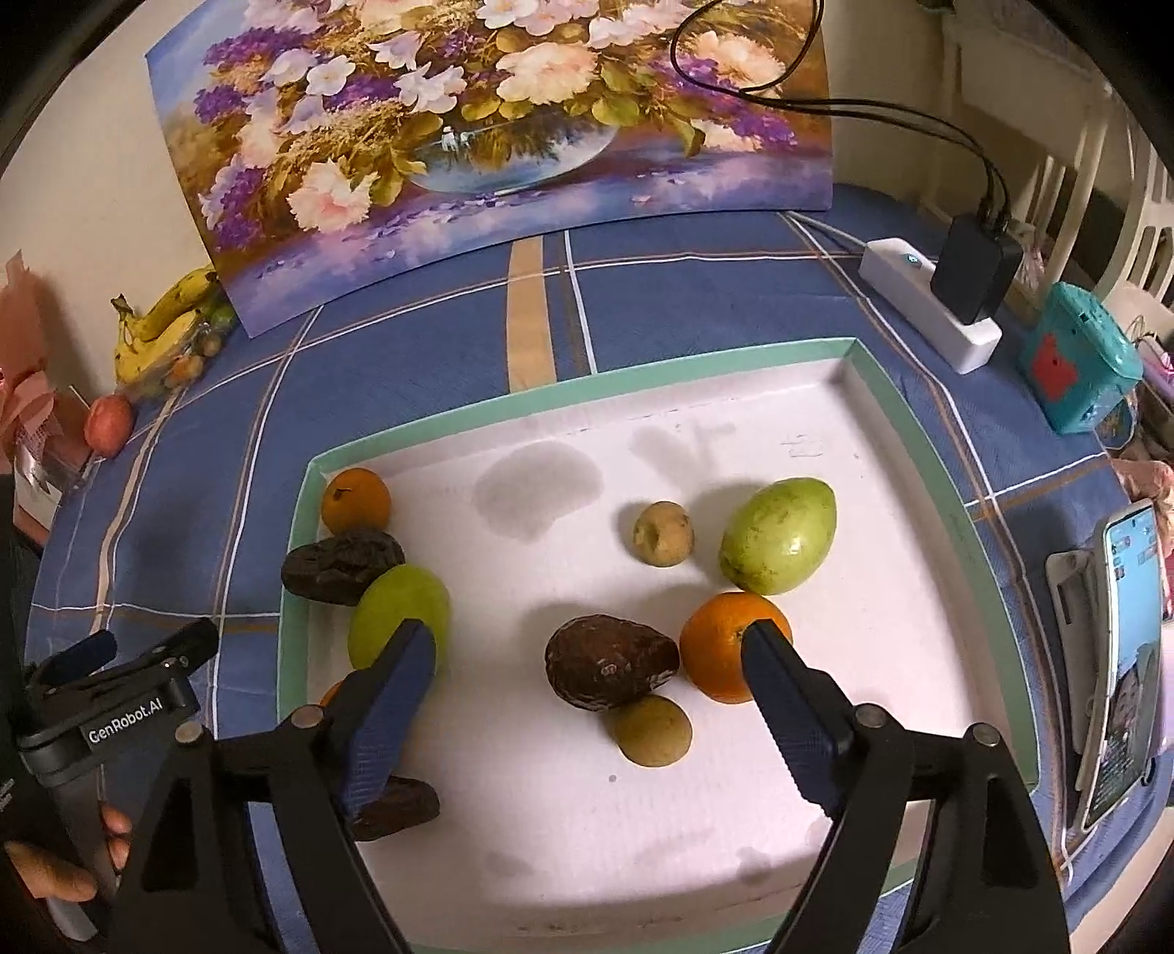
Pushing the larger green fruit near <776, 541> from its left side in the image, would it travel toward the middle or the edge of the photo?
the edge

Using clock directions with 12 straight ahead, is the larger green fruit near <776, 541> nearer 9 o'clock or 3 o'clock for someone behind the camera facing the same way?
3 o'clock

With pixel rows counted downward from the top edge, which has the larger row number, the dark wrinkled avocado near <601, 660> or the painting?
the dark wrinkled avocado

